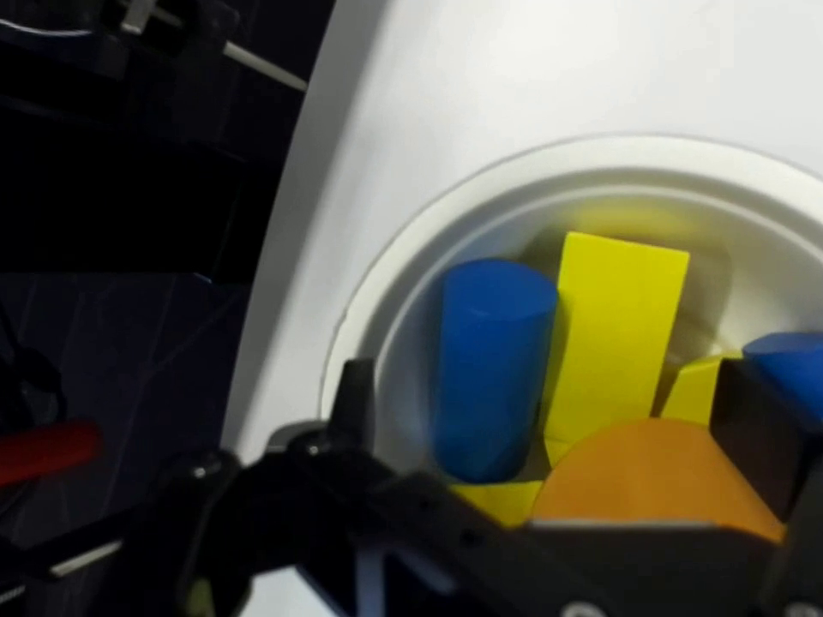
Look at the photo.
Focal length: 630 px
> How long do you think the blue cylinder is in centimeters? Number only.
6.2
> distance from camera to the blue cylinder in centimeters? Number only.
16.2
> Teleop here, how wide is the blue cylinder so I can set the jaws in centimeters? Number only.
2.9
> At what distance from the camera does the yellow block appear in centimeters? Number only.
16.6
